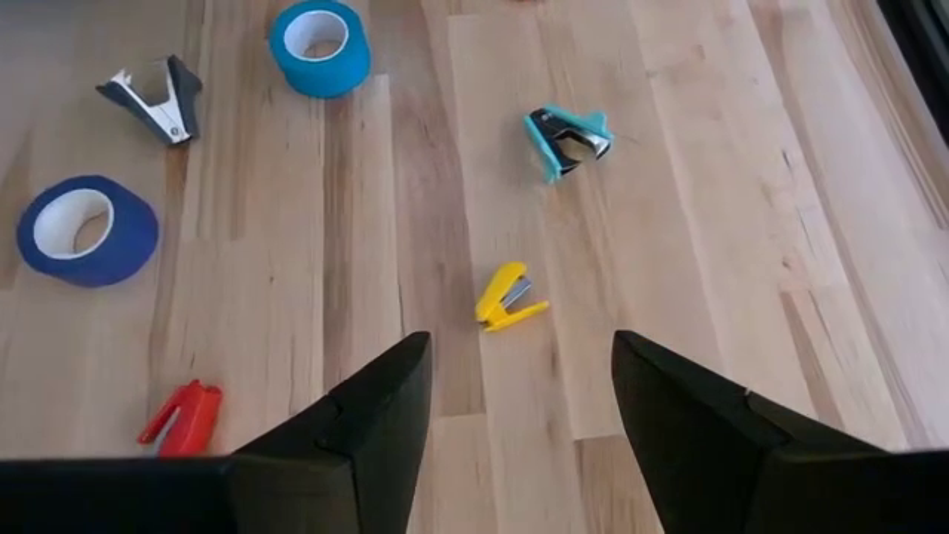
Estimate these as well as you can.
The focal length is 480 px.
1. Determine which of the dark blue tape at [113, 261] and the teal staple remover is closer to the gripper's fingertips and name it.
the teal staple remover
2. The yellow stapler is the goal: which vertical direction on screen gets the teal staple remover there?
down
3. Toward the yellow stapler: must the dark blue tape shift left or right in the frame?
right
